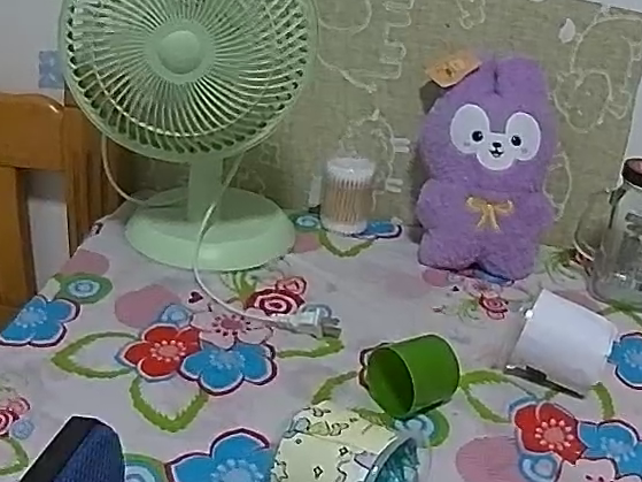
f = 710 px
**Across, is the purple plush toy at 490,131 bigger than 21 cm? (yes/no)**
no

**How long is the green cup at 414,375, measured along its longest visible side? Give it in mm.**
Roughly 71 mm.

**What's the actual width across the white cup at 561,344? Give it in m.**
I'd estimate 0.072 m.

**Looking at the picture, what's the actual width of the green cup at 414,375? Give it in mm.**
Somewhere near 50 mm.

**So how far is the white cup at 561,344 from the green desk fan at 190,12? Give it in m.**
Somewhere around 0.385 m.

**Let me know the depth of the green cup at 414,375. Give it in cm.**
Maybe 47.2 cm.

